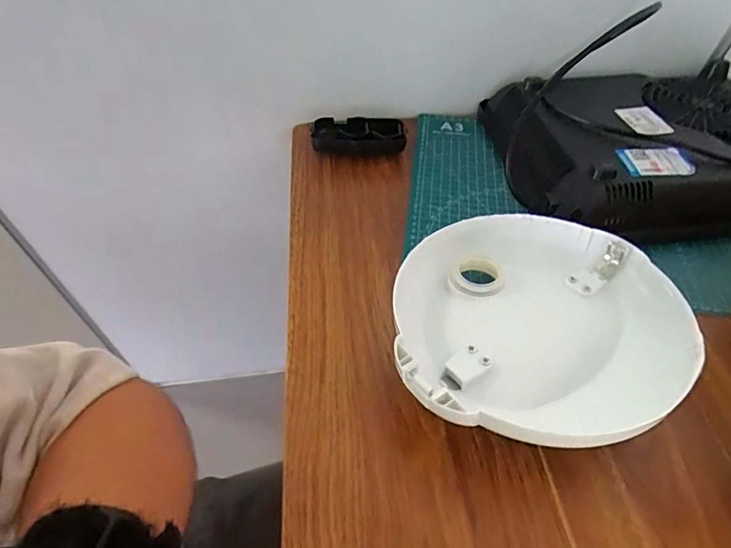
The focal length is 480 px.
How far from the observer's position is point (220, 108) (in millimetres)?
483

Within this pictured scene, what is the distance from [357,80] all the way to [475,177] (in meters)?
0.165

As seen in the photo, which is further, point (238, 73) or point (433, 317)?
point (238, 73)

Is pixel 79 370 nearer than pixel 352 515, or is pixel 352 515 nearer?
pixel 79 370

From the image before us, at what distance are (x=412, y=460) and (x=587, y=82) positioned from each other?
1.665 ft

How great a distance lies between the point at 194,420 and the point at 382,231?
879 millimetres

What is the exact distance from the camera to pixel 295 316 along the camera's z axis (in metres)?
0.405

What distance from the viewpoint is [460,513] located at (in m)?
0.303

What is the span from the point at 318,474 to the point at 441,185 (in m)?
0.328

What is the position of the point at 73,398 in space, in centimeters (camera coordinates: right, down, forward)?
(-14.2, 6.1, 23.3)

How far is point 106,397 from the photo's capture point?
0.233 meters

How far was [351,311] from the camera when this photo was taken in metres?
0.412

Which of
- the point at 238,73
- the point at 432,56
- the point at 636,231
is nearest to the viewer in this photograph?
the point at 238,73

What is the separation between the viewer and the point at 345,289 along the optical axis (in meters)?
0.428

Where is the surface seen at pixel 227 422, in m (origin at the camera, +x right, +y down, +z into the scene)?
(-0.337, 0.361, 1.166)

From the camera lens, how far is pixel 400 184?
0.524m

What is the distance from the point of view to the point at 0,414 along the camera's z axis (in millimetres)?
208

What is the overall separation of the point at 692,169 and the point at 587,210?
0.355ft

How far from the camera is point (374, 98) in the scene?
0.556 meters

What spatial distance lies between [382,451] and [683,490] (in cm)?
19.9

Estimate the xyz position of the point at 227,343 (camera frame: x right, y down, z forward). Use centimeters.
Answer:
(-31.6, 16.0, 109.5)

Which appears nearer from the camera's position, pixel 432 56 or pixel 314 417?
pixel 314 417

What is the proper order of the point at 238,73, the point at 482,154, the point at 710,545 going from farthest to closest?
the point at 482,154, the point at 238,73, the point at 710,545
